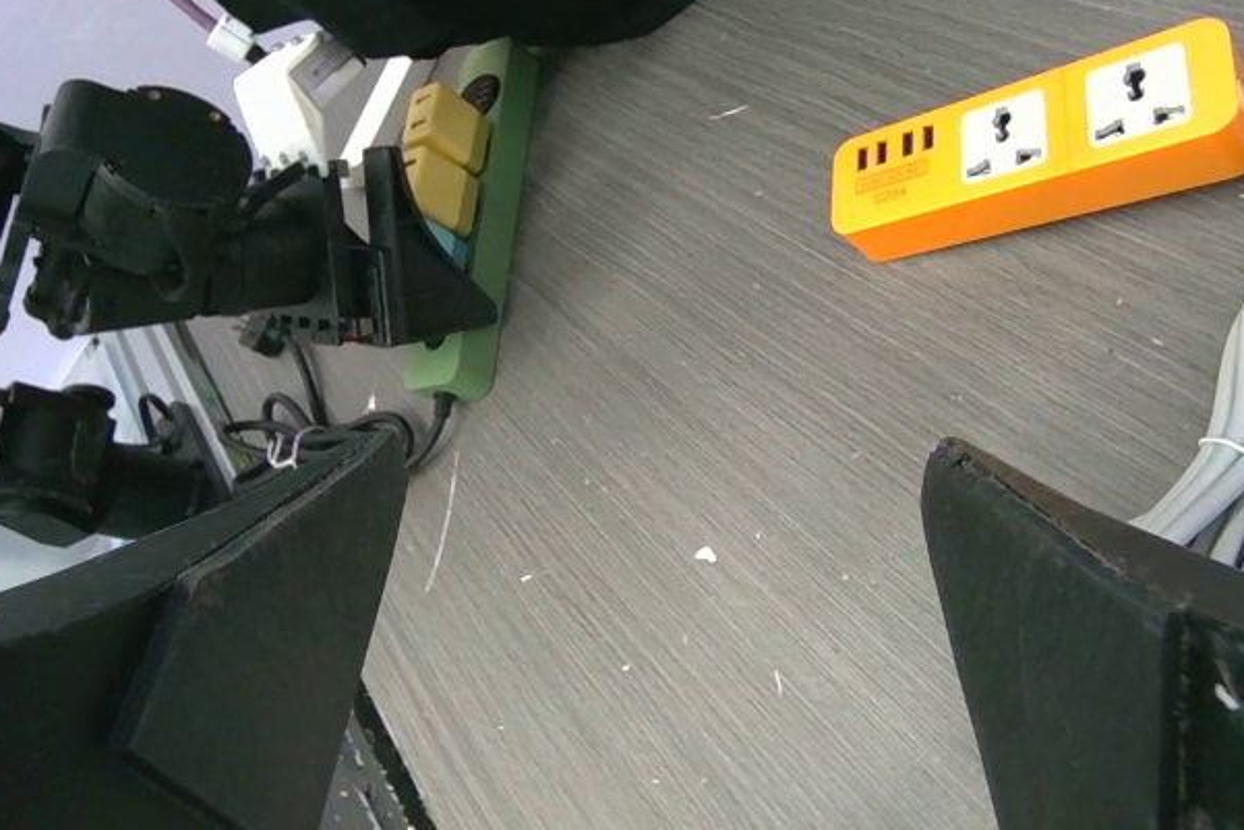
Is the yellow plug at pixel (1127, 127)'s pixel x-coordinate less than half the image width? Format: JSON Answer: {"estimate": "no"}
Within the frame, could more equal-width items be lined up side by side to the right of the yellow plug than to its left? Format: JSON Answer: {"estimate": "no"}
